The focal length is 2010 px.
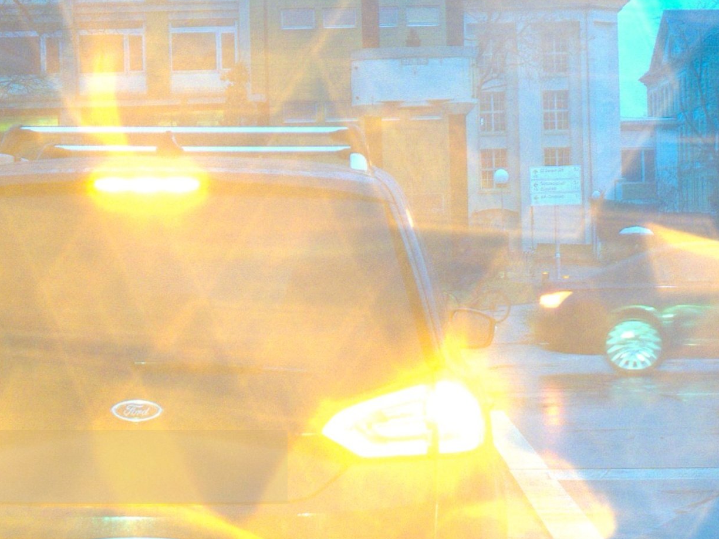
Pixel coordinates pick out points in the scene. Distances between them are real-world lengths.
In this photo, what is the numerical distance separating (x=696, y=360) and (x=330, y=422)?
8.19 meters

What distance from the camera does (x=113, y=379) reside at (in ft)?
15.6

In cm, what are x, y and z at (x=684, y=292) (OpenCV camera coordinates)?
(205, 14, 1267)

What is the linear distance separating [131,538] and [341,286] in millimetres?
769

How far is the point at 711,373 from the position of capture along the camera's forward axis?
41.3 ft

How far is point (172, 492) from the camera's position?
4.73m

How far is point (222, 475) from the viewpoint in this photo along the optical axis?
15.5 ft

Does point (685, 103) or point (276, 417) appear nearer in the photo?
point (276, 417)

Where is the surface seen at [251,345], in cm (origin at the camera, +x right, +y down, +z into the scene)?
(-26, 18, 478)

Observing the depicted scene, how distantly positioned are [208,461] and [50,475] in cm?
38

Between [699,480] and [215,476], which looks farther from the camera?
[699,480]

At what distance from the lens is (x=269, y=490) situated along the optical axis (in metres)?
4.75

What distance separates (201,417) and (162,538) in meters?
0.29

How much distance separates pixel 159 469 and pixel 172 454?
0.05 meters

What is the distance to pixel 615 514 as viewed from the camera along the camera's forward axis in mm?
12630

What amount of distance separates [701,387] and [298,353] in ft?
26.8

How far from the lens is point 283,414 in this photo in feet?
15.5

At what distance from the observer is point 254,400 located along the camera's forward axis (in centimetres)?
469

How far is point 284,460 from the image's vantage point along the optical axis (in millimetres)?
4736

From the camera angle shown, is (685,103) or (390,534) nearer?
(390,534)

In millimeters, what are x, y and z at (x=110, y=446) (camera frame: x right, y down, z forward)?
(-585, 411, 4732)
